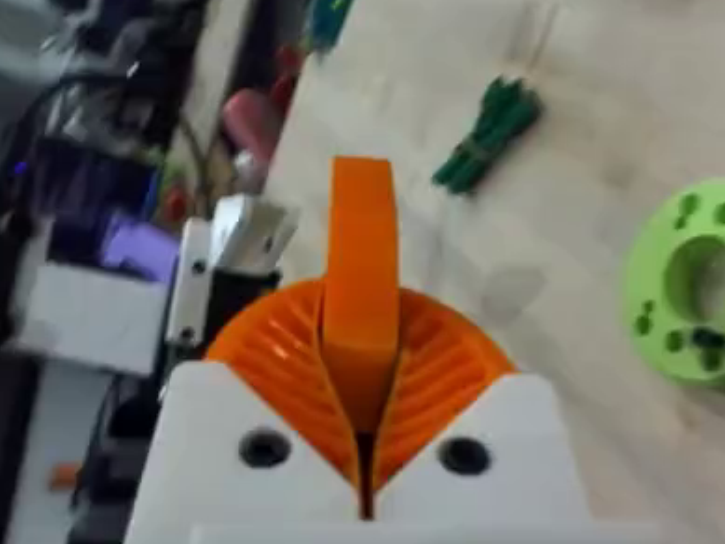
> Along the viewing direction, how far away is pixel [148, 369] in cm?
40.5 cm
> distance from pixel [621, 375] to pixel [709, 371] in cm?
6.8 cm
> Guess how far pixel [649, 287] is from the lens. Report lengths in cm.
31.0 cm
> By how much does the camera's distance to pixel [82, 395] exceed its distance to pixel [709, 371] in cm?
172.7 cm
> What is the depth value of pixel [539, 68] in cm?
46.0 cm
> Let me know the depth of pixel [621, 375]. Report lengths in cm.
34.1 cm
